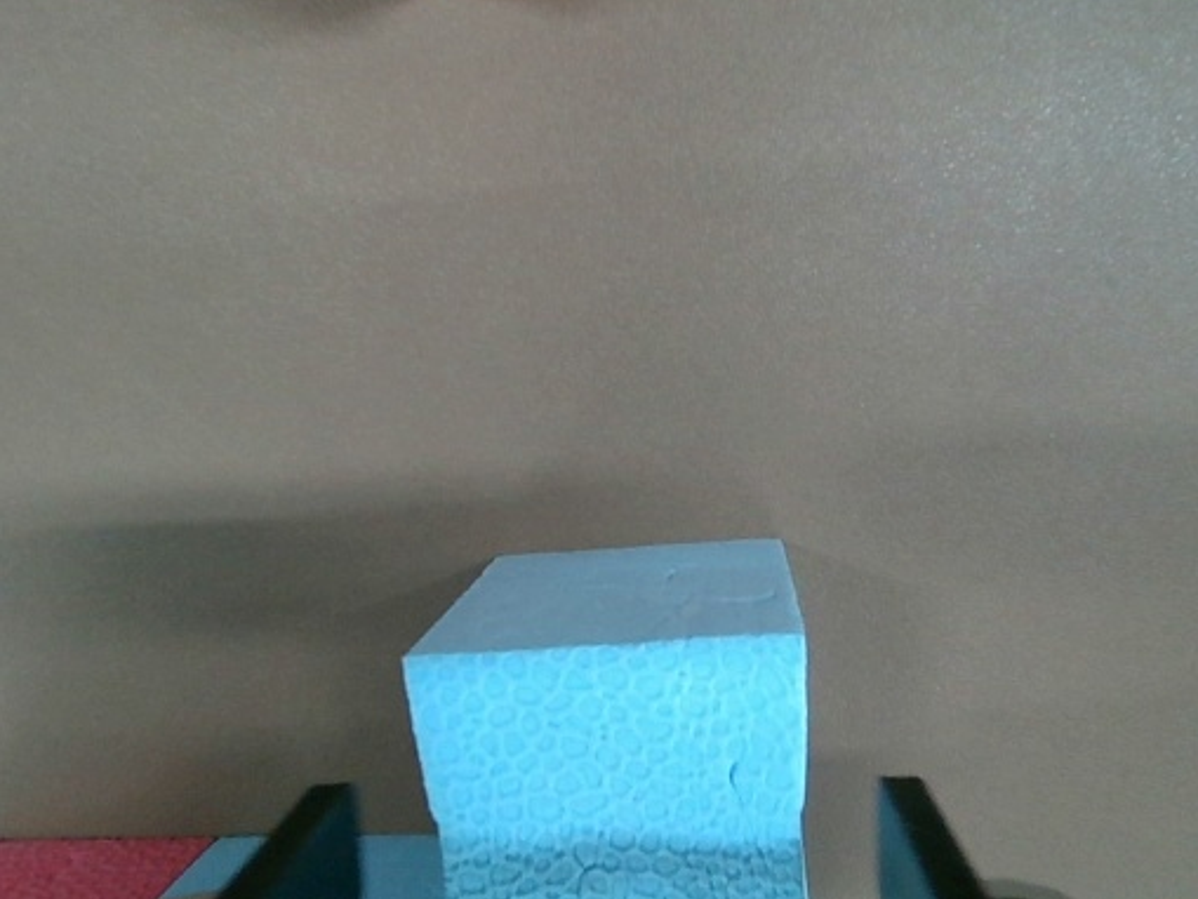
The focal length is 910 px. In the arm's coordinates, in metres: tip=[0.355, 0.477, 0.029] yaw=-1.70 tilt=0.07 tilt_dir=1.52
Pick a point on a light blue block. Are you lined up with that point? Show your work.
Light blue block: at (613, 735)
Going straight down, the gripper lands at: (619, 798)
Offset right in the image ≈ 0.004 m
Offset up in the image ≈ 0.026 m
Image right, in the arm's axes = (cos(yaw), sin(yaw)) = (cos(-1.70), sin(-1.70)) = (-0.129, -0.992)
Image up, in the arm's axes = (-sin(yaw), cos(yaw)) = (0.992, -0.129)
Move = offset right × image right + offset up × image up = 0.004 × (-0.129, -0.992) + 0.026 × (0.992, -0.129) = (0.025, -0.007) m
Target = tip + move = (0.355, 0.477) + (0.025, -0.007) = (0.380, 0.470) m
Distance to move = √(0.025² + (-0.007)²) = 0.026 m
Lined up (within 0.02 m)? 0.026 ≥ 0.02, so no
